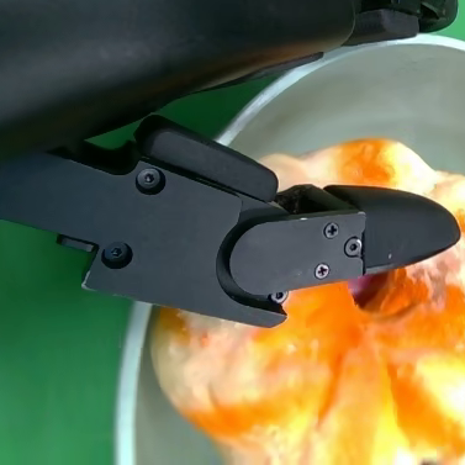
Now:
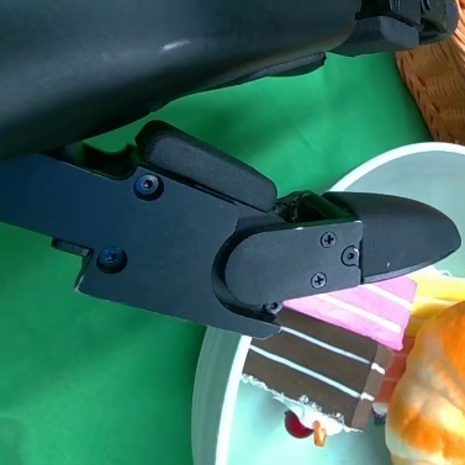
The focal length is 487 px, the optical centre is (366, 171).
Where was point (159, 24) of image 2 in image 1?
on the gripper
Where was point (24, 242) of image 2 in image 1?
out of view
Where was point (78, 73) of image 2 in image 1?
on the gripper
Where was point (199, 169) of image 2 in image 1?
on the gripper
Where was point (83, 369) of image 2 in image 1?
out of view
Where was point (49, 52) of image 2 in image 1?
on the gripper
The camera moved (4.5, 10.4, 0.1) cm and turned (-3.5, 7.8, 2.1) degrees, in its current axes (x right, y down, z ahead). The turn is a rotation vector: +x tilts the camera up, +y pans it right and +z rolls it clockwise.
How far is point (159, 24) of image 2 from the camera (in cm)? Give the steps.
Same point in image 1: it moves with the camera, so can't triangulate
Depth ~ 6.8 cm
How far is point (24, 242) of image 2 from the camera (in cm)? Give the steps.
Same point in image 1: out of view, so can't triangulate
Depth ~ 18.7 cm
